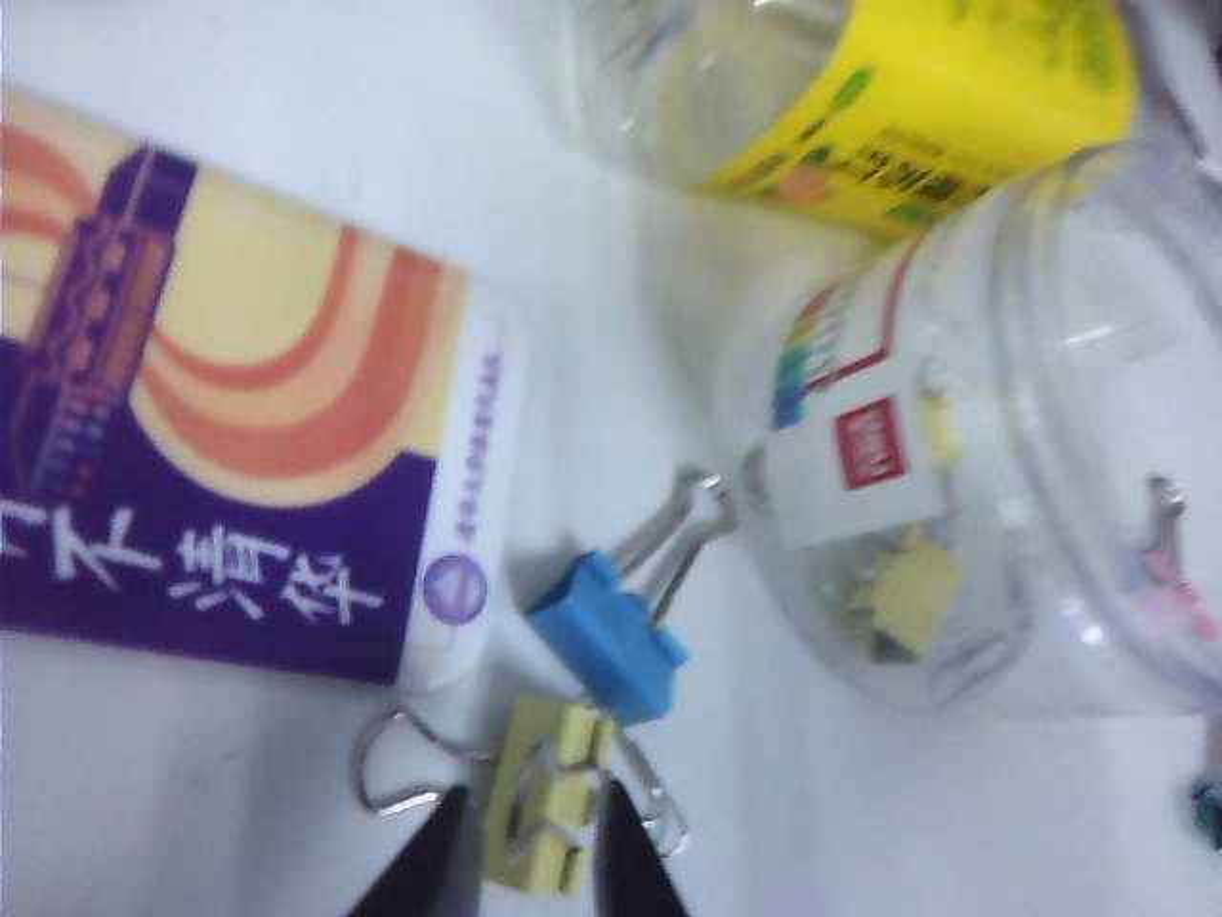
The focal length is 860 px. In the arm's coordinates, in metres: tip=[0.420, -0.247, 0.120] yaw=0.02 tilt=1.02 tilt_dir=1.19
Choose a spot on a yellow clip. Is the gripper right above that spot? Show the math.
Yellow clip: pixel (543, 797)
Spot straight below the gripper: (418, 808)
Gap right in the image ~ 0.012 m
Gap up in the image ~ 0.002 m
Image right, in the arm's axes = (cos(yaw), sin(yaw)) = (cos(0.02), sin(0.02)) = (1.000, 0.020)
Image up, in the arm's axes = (-sin(yaw), cos(yaw)) = (-0.020, 1.000)
Move = gap right * image right + gap up * image up = 0.012 * (1.000, 0.020) + 0.002 * (-0.020, 1.000) = (0.012, 0.002) m
New position = tip + move = (0.420, -0.247) + (0.012, 0.002) = (0.432, -0.245) m
Distance to move = sqrt(0.012**2 + 0.002**2) = 0.012 m
Lined up (within 0.02 m)? 0.012 < 0.02, so yes
